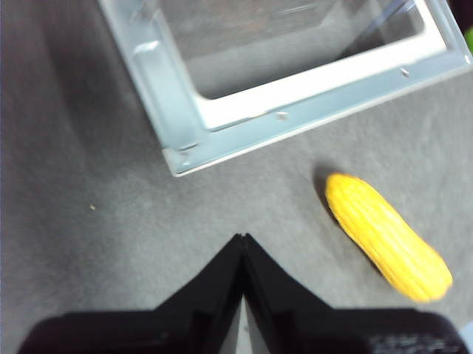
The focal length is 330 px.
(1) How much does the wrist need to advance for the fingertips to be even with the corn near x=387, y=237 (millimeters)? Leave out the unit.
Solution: 126
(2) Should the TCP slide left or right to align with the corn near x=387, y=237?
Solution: right
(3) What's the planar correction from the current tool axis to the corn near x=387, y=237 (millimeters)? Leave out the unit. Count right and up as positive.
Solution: [113, -65]
